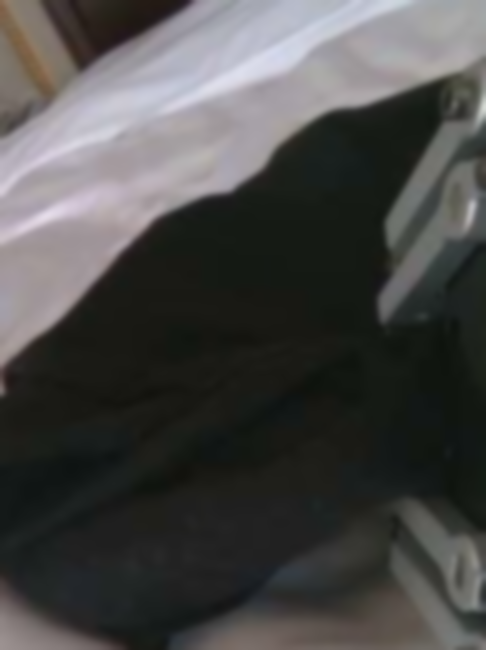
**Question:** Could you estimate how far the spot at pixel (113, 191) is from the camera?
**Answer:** The camera is 29.2 inches from the spot at pixel (113, 191).

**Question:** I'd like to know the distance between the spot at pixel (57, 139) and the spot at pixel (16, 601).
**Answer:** Somewhere around 38.7 inches.

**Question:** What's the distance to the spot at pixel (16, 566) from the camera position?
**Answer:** 7.3 inches.

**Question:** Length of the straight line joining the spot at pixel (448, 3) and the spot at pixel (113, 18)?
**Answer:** Estimated: 68.5 inches.

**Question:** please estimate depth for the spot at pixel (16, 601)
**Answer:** Approximately 7.8 inches.

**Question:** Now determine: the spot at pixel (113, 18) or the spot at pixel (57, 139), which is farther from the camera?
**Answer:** Looks like the spot at pixel (113, 18).

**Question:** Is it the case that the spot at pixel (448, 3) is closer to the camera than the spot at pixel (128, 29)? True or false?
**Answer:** true

